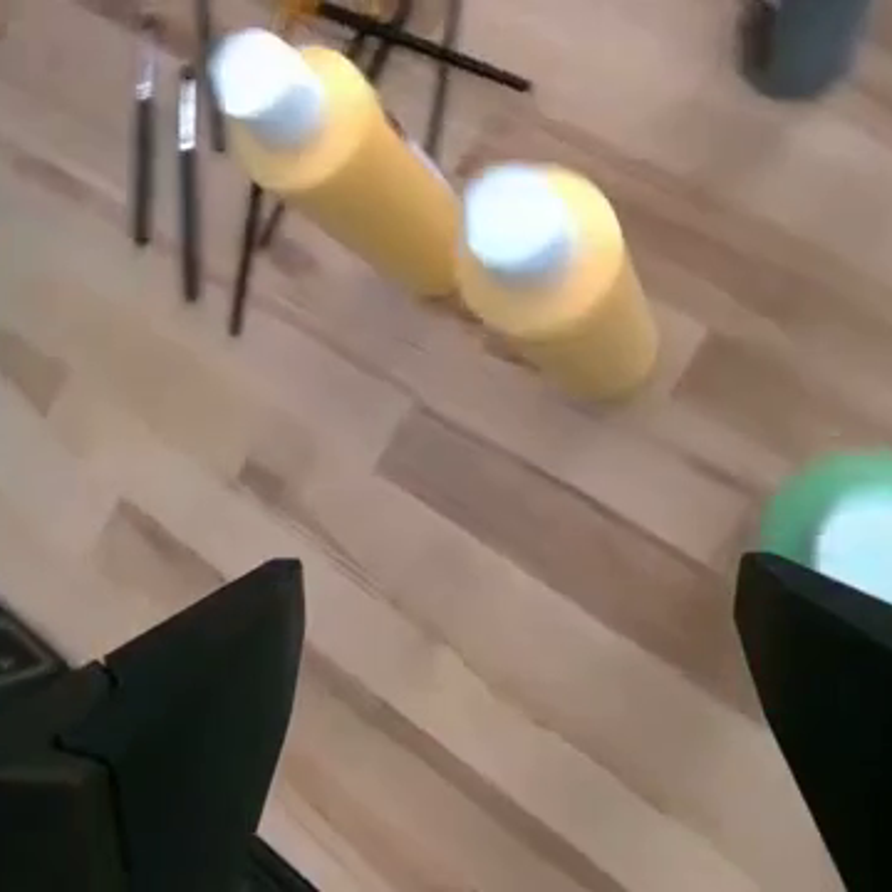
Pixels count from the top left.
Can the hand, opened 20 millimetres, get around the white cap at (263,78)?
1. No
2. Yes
1.
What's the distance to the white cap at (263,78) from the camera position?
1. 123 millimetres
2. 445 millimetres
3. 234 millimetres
3.
